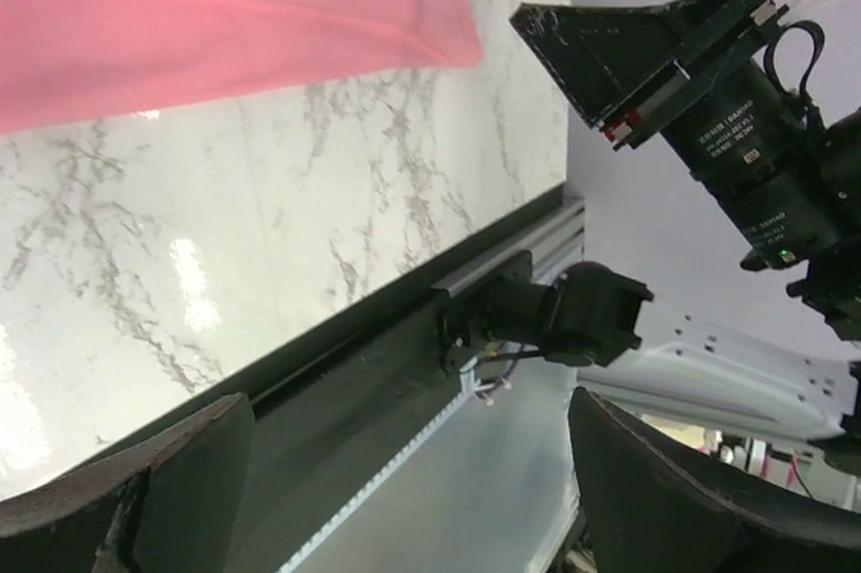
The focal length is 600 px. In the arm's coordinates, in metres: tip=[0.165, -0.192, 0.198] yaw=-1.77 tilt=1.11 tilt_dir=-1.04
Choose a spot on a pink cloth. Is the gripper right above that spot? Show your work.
Pink cloth: at (41, 43)
Spot straight below the gripper: (36, 316)
Offset right in the picture ≈ 0.016 m
Offset up in the picture ≈ 0.109 m
Picture right, in the arm's axes = (cos(yaw), sin(yaw)) = (cos(-1.77), sin(-1.77)) = (-0.198, -0.980)
Picture up, in the arm's axes = (-sin(yaw), cos(yaw)) = (0.980, -0.198)
Move = offset right × picture right + offset up × picture up = 0.016 × (-0.198, -0.980) + 0.109 × (0.980, -0.198) = (0.104, -0.037) m
New position = tip + move = (0.165, -0.192) + (0.104, -0.037) = (0.269, -0.229) m
Distance to move = √(0.104² + (-0.037)²) = 0.110 m
Lined up (within 0.02 m)? 0.110 ≥ 0.02, so no
